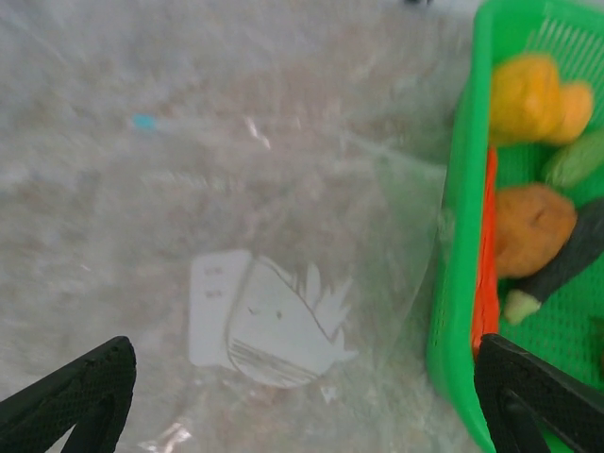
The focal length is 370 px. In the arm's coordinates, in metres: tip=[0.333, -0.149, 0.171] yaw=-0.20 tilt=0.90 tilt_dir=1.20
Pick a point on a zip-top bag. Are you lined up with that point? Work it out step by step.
Zip-top bag: at (283, 321)
Where the gripper would land, going straight down: (252, 373)
Error right in the picture ≈ 0.021 m
Error up in the picture ≈ 0.036 m
Picture right, in the arm's axes = (cos(yaw), sin(yaw)) = (cos(-0.20), sin(-0.20)) = (0.980, -0.199)
Picture up, in the arm's axes = (-sin(yaw), cos(yaw)) = (0.199, 0.980)
Move = error right × picture right + error up × picture up = 0.021 × (0.980, -0.199) + 0.036 × (0.199, 0.980) = (0.028, 0.031) m
Goal = tip + move = (0.333, -0.149) + (0.028, 0.031) = (0.361, -0.118) m
Length of the move = √(0.028² + 0.031²) = 0.042 m
Lined up (within 0.02 m)? 0.042 ≥ 0.02, so no
